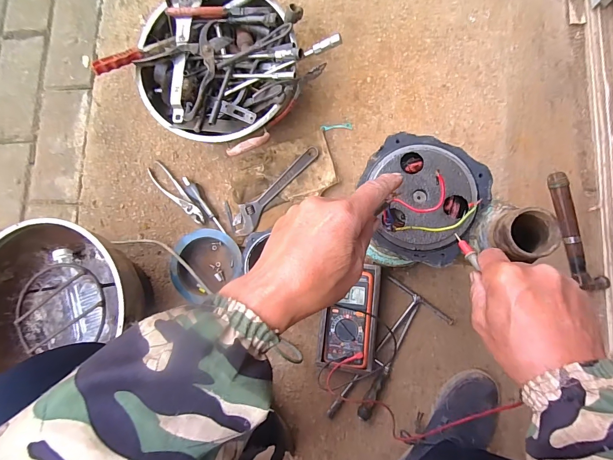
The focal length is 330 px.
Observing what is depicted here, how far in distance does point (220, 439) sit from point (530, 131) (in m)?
0.807

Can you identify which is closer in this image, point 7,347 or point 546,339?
point 546,339

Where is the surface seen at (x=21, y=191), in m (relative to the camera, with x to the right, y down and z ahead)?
(-0.719, -0.097, 0.828)

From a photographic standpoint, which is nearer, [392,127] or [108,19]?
[392,127]

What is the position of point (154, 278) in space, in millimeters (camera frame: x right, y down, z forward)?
(-350, 111, 758)

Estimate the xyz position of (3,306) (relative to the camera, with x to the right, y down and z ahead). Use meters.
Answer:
(-0.617, 0.156, 0.671)

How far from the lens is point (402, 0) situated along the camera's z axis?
761mm

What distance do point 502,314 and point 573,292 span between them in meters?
0.055

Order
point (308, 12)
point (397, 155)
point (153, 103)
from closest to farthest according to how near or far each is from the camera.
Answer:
point (397, 155) → point (153, 103) → point (308, 12)

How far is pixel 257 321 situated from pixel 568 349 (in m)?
0.217

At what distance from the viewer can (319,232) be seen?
0.247m

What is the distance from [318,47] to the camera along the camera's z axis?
569 millimetres

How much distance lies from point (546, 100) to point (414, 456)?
78.0cm

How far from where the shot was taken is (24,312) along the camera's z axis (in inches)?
25.46

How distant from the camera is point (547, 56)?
29.65 inches

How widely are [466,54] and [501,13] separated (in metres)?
0.127

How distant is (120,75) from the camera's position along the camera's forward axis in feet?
2.680

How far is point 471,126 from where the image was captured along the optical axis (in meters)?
0.703

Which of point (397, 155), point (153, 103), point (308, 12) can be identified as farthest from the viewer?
point (308, 12)

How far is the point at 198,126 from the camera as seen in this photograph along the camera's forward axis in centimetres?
64.5

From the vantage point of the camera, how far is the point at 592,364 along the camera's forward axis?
219mm

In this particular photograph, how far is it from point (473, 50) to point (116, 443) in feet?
2.896

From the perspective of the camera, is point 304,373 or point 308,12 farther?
point 308,12
